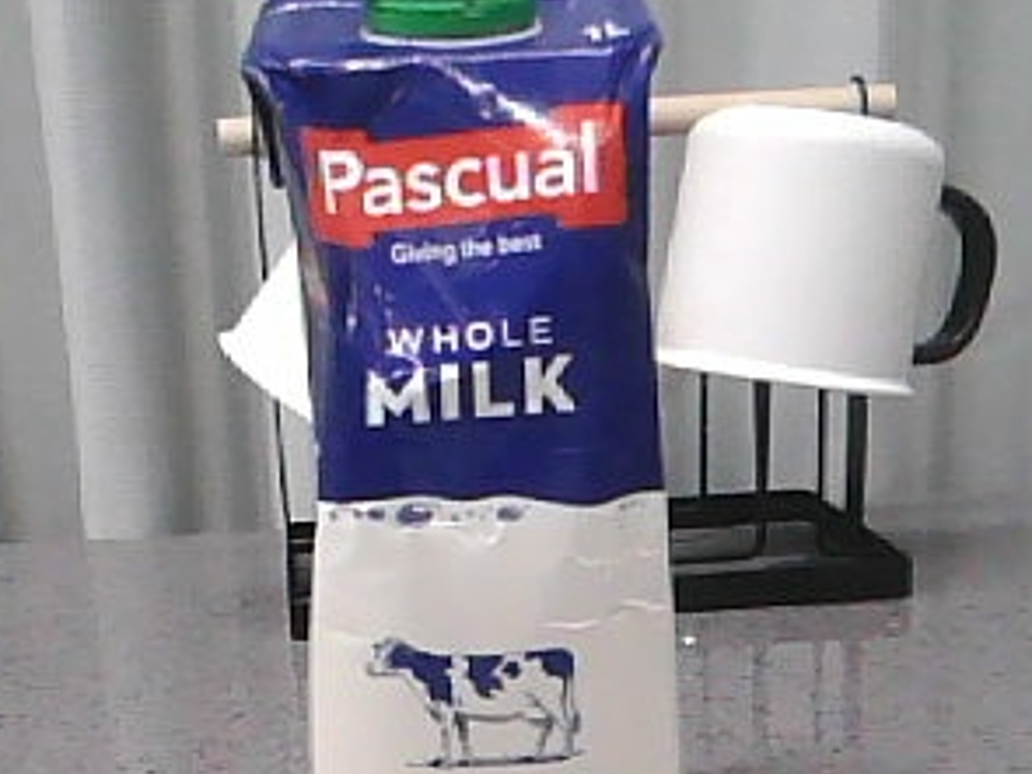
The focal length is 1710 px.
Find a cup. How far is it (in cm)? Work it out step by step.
Position in the image: (806, 208)
Endpoints: (810, 382), (855, 116)
Span in pixels = √((855 − 810)² + (382 − 116)²) = 270 px
Actual span ≈ 8.6 cm
Depth = focal length × actual span ÷ span in pixels = 1710 × 8.6 ÷ 270 = 54.5 cm
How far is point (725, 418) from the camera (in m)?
0.789
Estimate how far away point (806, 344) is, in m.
0.567
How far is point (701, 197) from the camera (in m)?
0.580
